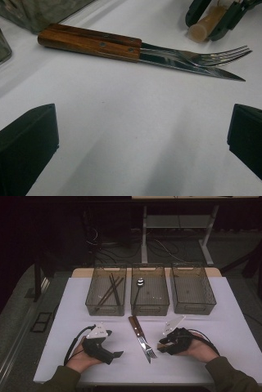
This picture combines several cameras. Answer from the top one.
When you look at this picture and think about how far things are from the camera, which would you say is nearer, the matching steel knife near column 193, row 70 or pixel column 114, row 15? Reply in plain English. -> Of the matching steel knife near column 193, row 70 and pixel column 114, row 15, the lower depth value goes to the matching steel knife near column 193, row 70.
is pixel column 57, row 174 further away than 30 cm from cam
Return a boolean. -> false
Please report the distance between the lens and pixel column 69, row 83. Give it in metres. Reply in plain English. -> Along the camera's viewing axis, pixel column 69, row 83 is 0.155 m out.
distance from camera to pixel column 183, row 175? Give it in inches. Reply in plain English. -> The range from the camera to pixel column 183, row 175 is 4.8 in.
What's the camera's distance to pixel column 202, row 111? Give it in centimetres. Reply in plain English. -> The distance from the camera to pixel column 202, row 111 is 15.4 cm.
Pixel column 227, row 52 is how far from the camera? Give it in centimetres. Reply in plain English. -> From where the picture was taken, pixel column 227, row 52 is about 19.6 cm away.
